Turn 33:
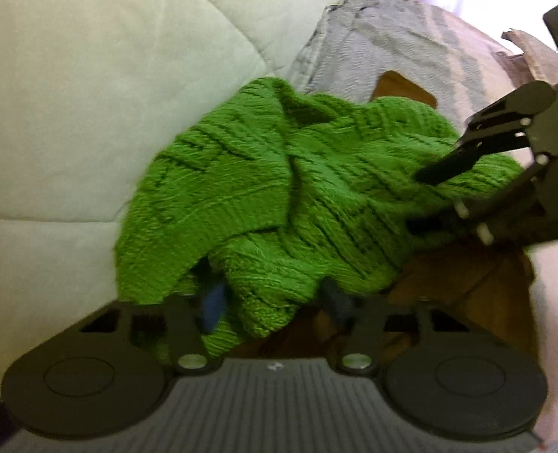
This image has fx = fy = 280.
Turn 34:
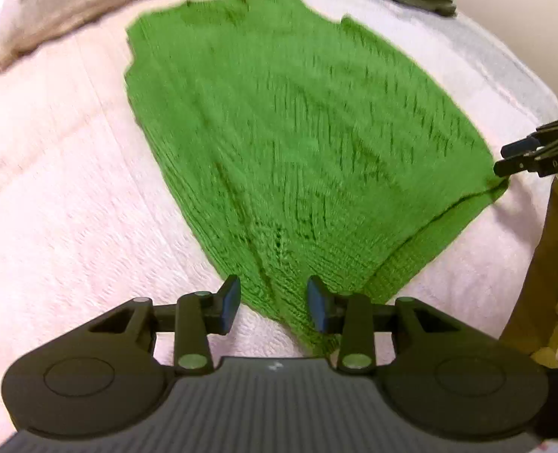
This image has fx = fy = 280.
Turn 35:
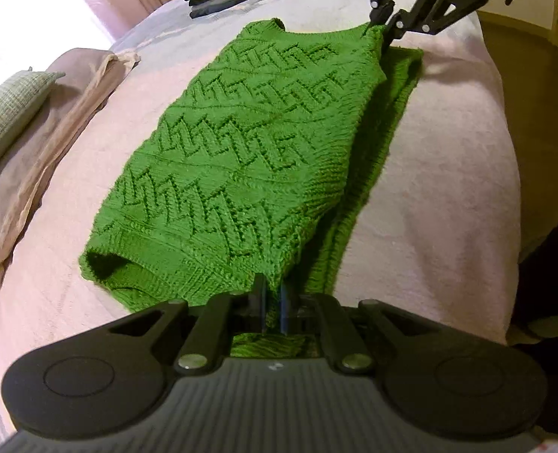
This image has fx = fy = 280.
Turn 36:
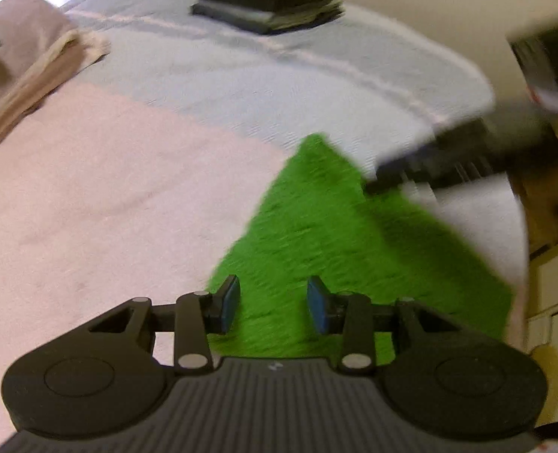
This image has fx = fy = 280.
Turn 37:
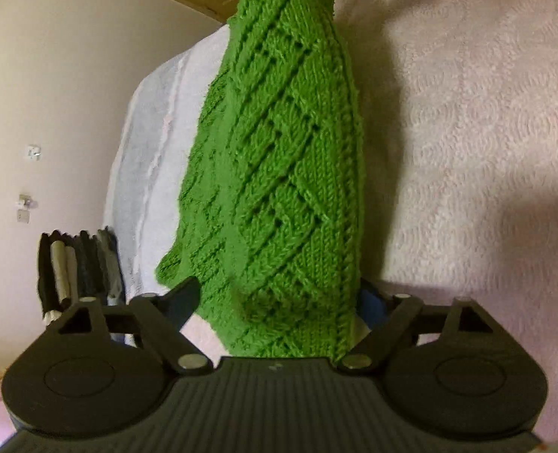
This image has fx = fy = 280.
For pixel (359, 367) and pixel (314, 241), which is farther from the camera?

Pixel (314, 241)

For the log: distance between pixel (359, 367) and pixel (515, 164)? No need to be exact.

Roughly 11 cm

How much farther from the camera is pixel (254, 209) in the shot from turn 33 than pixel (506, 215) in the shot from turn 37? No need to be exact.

8 cm

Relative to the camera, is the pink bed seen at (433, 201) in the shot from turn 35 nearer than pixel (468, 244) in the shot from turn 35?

No

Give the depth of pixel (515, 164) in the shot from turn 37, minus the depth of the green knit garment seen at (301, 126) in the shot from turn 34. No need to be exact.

-17 cm

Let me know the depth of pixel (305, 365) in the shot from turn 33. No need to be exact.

Roughly 6 cm

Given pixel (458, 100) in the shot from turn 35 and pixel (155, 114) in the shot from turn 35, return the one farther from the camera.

Pixel (155, 114) in the shot from turn 35

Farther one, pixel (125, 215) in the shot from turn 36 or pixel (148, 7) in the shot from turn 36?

Pixel (148, 7) in the shot from turn 36

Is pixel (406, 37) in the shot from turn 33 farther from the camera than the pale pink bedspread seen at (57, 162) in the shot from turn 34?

Yes

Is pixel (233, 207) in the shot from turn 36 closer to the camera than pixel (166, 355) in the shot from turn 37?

No

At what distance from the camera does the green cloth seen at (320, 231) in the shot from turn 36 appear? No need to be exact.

Roughly 25 cm

